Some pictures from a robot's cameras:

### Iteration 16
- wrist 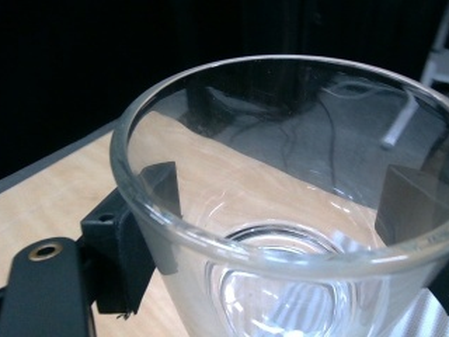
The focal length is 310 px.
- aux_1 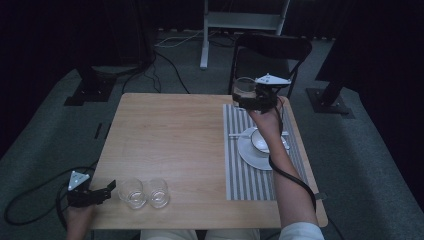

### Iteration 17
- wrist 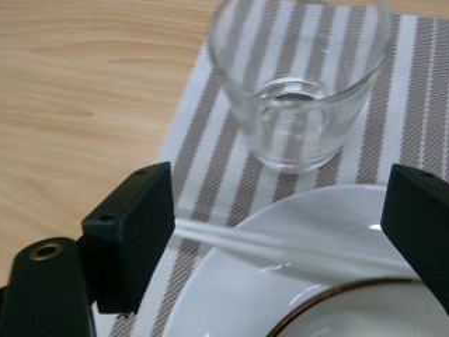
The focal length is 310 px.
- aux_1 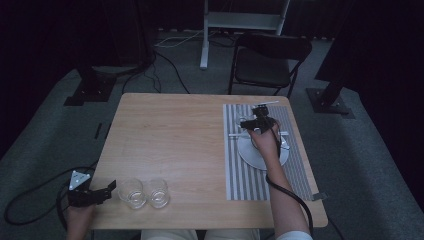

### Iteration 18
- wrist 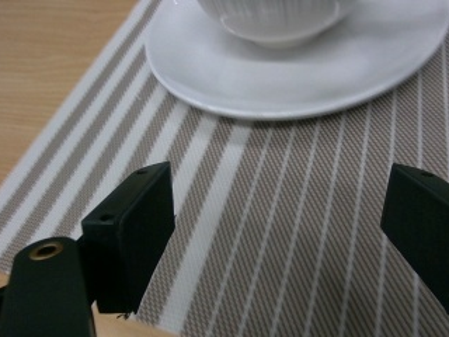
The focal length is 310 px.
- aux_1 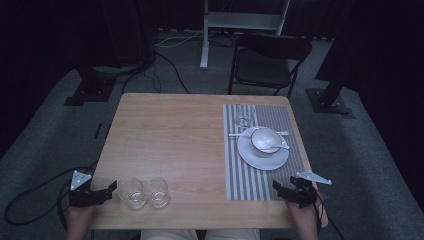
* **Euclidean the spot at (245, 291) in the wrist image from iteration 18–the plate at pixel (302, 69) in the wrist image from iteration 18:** 137 millimetres
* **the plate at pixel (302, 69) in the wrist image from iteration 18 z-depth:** 192 millimetres
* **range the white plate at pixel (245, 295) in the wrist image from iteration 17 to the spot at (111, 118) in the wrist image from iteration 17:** 155 millimetres
